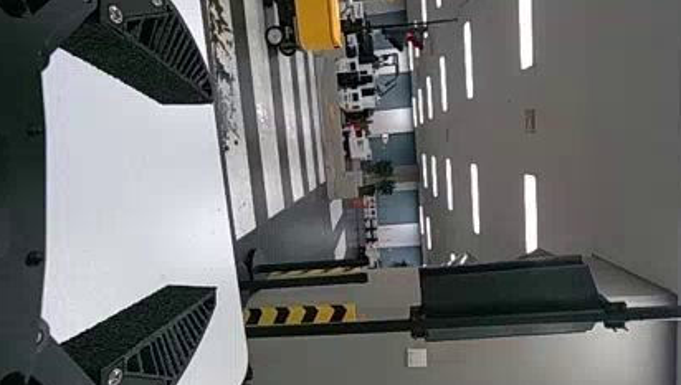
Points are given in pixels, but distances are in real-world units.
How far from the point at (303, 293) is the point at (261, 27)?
Around 8.2ft.
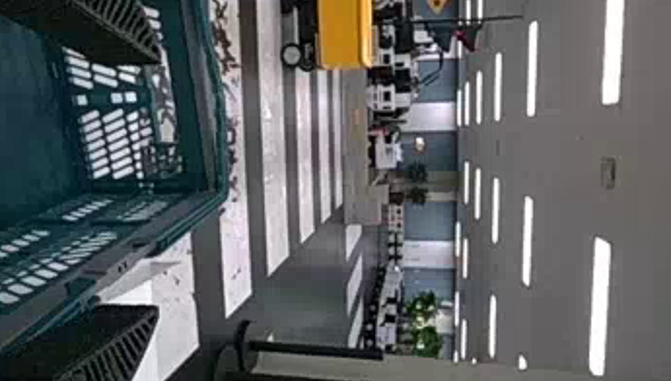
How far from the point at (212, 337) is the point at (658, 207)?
Around 9.9ft.
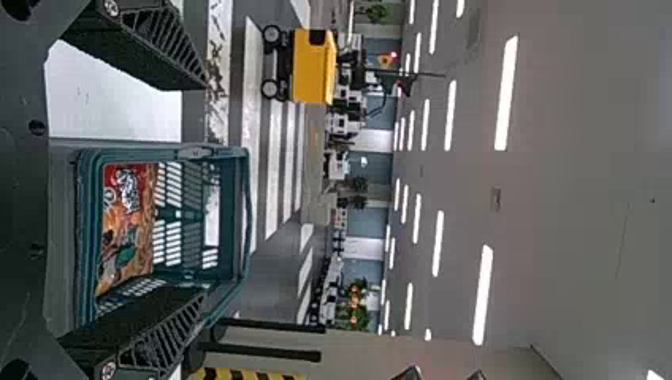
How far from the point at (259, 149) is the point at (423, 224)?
Around 17.1ft.
